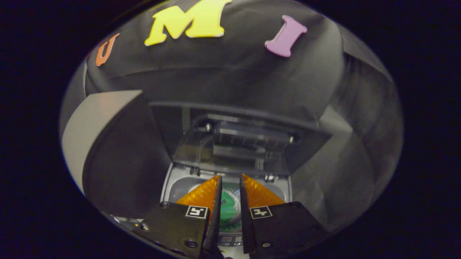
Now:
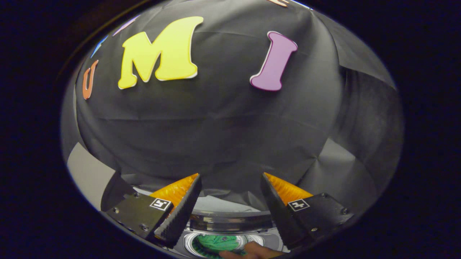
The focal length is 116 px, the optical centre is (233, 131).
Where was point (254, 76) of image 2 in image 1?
[269, 42]
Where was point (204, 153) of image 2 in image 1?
[216, 101]
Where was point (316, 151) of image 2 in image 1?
[317, 113]
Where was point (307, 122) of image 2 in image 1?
[310, 87]
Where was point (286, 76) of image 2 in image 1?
[295, 48]
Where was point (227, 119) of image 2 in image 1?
[242, 71]
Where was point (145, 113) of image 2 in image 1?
[168, 63]
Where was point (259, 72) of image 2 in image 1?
[273, 40]
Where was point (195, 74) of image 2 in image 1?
[222, 34]
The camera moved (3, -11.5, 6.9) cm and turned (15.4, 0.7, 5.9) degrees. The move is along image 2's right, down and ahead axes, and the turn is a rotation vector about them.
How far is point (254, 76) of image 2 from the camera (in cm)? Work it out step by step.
Match in image 1: (269, 42)
Lens distortion: too large to triangulate
Estimated depth ≈ 31.5 cm
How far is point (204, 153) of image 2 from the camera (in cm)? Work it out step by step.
Match in image 1: (216, 101)
Lens distortion: too large to triangulate
Estimated depth ≈ 49.0 cm
